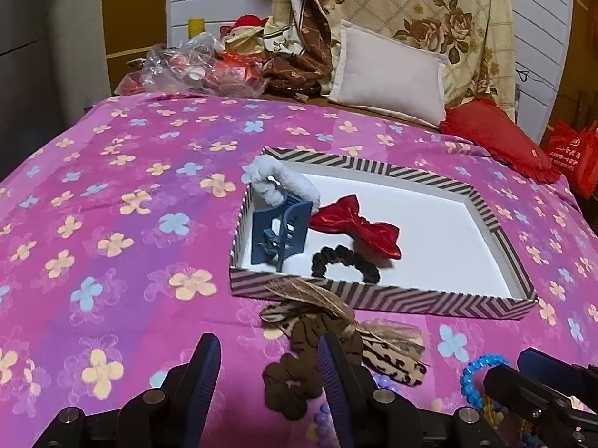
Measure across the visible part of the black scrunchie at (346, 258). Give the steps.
Real span ≈ 6.2 cm
Opposite edges: (312, 259), (377, 267)
Apparent span = √((377 - 312)² + (267 - 259)²) = 65 px
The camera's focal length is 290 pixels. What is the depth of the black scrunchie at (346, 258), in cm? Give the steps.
Depth = focal length · real span / apparent span = 290 · 6.2 / 65 = 27.7 cm
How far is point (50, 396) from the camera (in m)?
0.172
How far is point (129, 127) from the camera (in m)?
0.516
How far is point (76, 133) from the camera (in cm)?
49.7
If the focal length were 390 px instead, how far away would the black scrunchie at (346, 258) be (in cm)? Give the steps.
Depth = focal length · real span / apparent span = 390 · 6.2 / 65 = 37.2 cm
